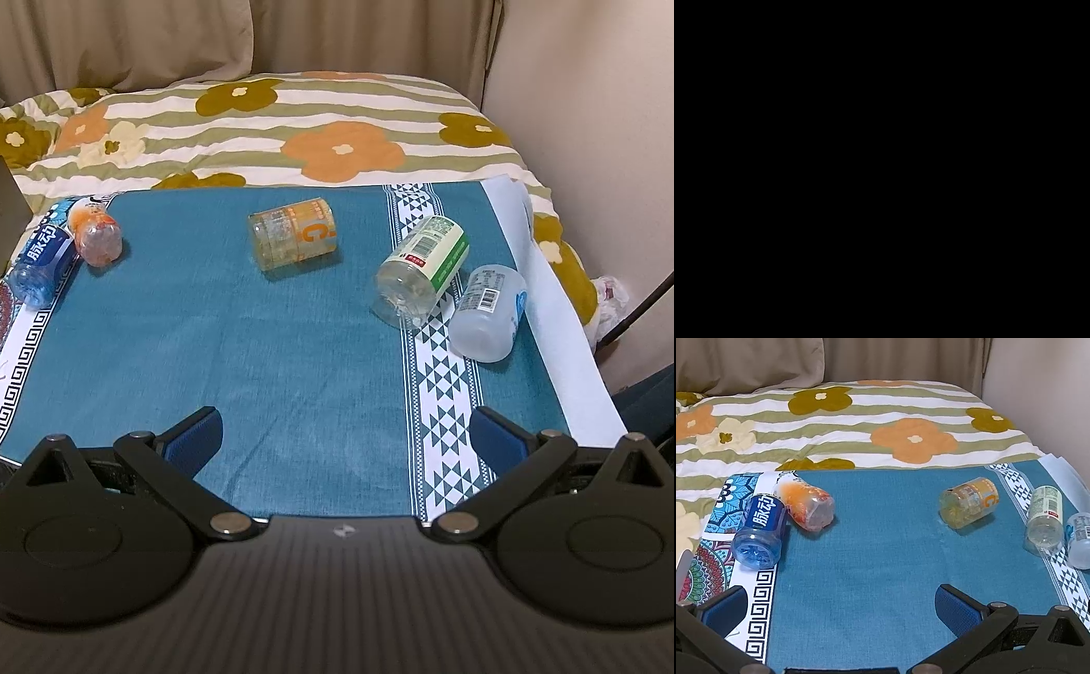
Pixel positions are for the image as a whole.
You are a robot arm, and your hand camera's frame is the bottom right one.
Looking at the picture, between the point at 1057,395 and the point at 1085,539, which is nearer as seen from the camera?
the point at 1085,539

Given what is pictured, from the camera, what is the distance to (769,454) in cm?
88.2

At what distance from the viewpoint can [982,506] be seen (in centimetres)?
40.8

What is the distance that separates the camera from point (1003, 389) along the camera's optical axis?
129.5 centimetres

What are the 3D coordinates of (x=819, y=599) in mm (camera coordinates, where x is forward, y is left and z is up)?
(331, 75, -113)

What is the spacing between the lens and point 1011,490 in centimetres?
51.1

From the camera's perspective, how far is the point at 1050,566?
0.386 meters

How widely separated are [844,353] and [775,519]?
50.17 inches

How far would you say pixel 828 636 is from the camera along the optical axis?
0.297 meters

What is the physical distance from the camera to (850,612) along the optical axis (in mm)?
323

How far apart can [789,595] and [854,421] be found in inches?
31.68

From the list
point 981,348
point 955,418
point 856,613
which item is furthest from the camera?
point 981,348

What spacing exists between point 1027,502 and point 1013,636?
0.459 metres

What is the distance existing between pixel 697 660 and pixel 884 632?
278 millimetres

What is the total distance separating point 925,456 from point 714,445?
2.393 feet

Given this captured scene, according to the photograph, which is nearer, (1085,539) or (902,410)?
(1085,539)

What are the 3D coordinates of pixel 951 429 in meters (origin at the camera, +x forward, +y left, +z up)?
(1.023, -0.253, 0.276)

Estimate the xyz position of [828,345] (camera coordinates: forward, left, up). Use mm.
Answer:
(1298, 248, 820)

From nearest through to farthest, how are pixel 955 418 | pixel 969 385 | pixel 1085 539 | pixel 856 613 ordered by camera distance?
pixel 856 613
pixel 1085 539
pixel 955 418
pixel 969 385

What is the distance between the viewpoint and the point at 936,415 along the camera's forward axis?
1093 millimetres

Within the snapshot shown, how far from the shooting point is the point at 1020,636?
0.290 ft

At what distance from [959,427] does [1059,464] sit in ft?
1.757

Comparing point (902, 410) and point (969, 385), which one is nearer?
point (902, 410)
